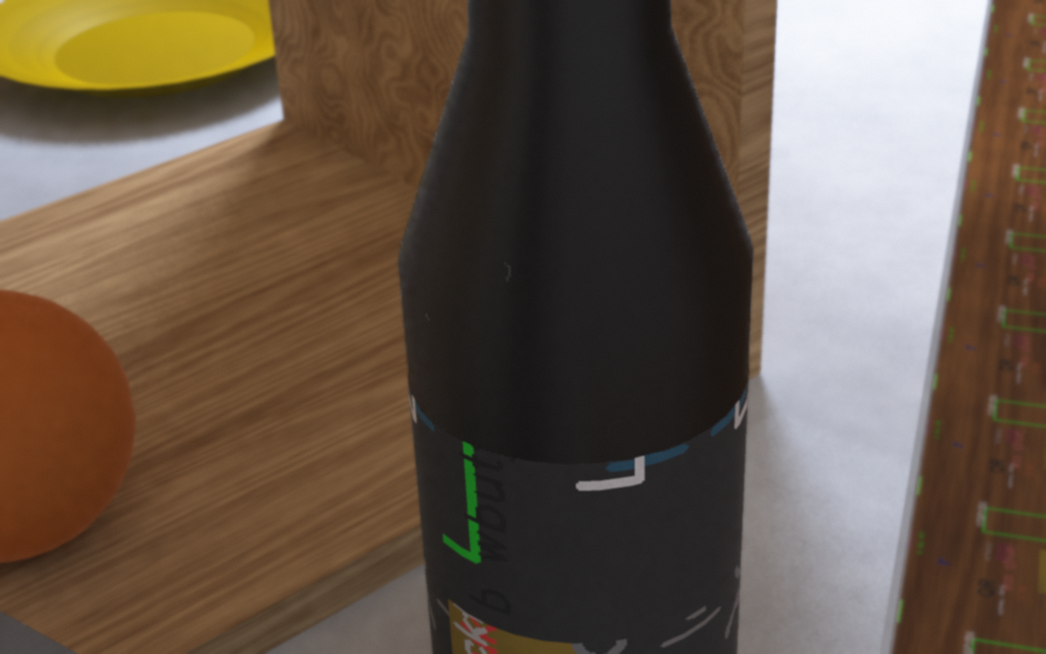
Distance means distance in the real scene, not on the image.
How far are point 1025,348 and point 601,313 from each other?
1.440 meters

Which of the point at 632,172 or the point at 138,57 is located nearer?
the point at 632,172

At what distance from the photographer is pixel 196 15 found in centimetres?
75.7

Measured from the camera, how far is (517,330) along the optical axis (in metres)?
0.251

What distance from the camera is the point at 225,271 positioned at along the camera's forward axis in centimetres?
52.9

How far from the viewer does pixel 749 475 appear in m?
0.448

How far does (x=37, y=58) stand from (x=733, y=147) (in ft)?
1.259

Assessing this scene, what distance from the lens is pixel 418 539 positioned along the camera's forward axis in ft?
1.364

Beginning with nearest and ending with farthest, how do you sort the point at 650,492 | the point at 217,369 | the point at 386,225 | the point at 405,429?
the point at 650,492 → the point at 405,429 → the point at 217,369 → the point at 386,225

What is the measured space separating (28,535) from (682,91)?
0.209m

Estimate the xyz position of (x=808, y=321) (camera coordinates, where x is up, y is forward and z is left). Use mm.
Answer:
(2, 515, -90)

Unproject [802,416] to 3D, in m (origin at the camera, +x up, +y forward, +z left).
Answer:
(-0.026, 0.471, -0.081)

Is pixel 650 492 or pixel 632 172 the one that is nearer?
pixel 632 172

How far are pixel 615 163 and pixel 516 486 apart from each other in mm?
57

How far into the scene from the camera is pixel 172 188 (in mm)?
582

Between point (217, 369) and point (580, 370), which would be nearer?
point (580, 370)

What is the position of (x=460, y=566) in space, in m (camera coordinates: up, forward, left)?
(-0.042, 0.285, 0.011)

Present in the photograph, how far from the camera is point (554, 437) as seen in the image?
0.852ft

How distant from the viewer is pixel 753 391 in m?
0.483

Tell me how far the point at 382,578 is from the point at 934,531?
103.8 cm

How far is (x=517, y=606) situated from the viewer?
281 millimetres

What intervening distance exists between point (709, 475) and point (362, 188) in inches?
12.74

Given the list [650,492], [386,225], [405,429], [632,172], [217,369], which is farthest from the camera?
[386,225]
